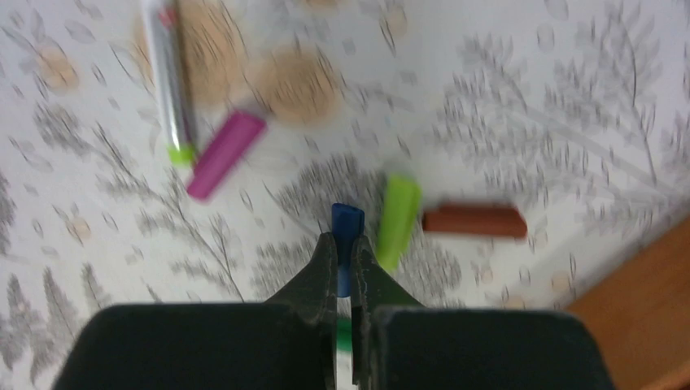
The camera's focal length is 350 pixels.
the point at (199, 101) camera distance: 13.6cm.
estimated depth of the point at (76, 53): 13.0cm.
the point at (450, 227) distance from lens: 14.5cm.
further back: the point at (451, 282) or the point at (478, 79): The point at (451, 282).
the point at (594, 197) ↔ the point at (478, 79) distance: 7.3cm.
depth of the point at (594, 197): 14.9cm.
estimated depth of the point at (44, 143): 14.2cm.
